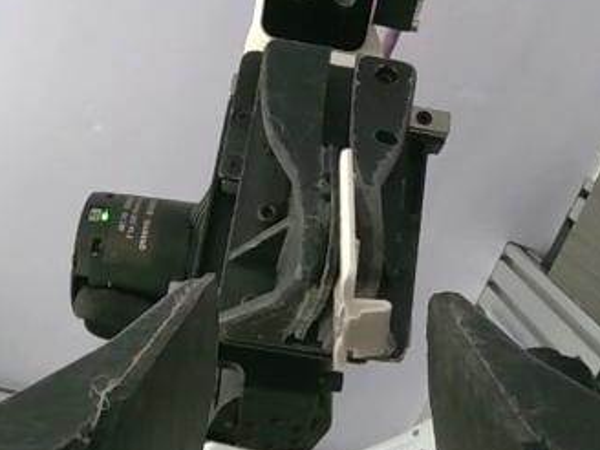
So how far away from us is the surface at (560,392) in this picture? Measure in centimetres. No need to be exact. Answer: 9 cm
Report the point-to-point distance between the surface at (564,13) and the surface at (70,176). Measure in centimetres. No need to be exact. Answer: 46 cm
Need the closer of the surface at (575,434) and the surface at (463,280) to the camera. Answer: the surface at (575,434)
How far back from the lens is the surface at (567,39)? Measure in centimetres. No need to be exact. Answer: 70 cm
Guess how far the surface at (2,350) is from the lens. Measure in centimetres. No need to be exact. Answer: 73 cm
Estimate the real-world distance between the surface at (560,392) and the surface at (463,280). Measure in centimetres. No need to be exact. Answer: 70 cm
